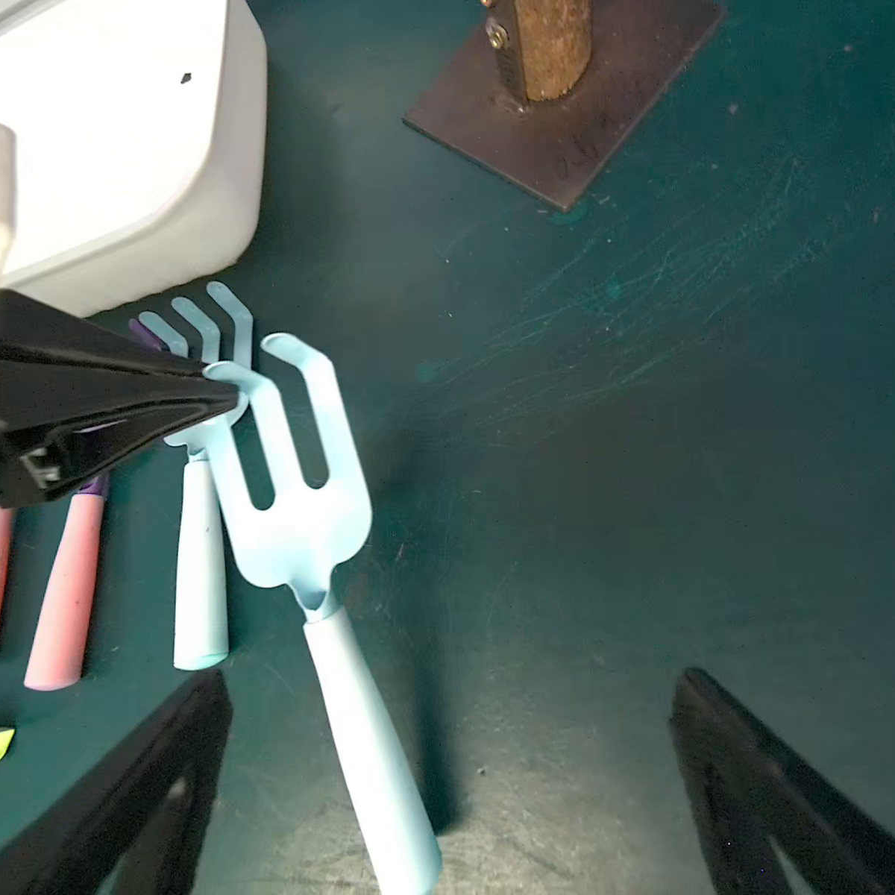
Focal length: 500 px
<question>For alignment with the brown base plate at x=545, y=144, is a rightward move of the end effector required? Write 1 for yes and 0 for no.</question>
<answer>1</answer>
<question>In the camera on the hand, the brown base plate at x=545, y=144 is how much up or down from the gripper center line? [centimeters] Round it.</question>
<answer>The TCP, moving up or down in the tool frame to center on the brown base plate at x=545, y=144, needs to go 10 cm up.</answer>
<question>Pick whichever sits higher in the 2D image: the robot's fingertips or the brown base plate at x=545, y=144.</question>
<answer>In the 2D image, the brown base plate at x=545, y=144 appears higher than the robot's fingertips.</answer>
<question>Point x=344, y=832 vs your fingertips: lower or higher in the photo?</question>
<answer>Point x=344, y=832 is lower in the photo.</answer>
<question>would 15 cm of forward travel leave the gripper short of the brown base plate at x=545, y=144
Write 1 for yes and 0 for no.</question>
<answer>1</answer>
